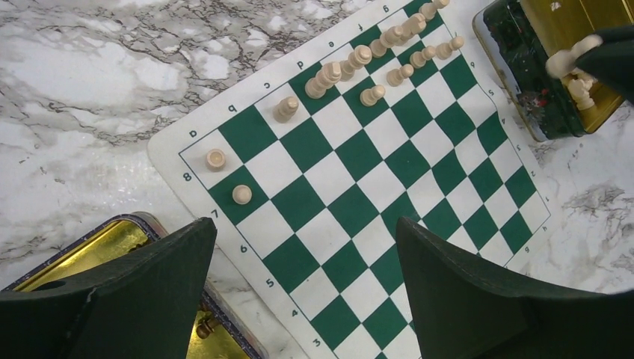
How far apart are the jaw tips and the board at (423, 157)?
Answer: I estimate 21.7 centimetres.
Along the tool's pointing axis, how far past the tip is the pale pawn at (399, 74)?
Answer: 19.4 centimetres.
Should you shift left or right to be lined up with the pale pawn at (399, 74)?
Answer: I'd say right.
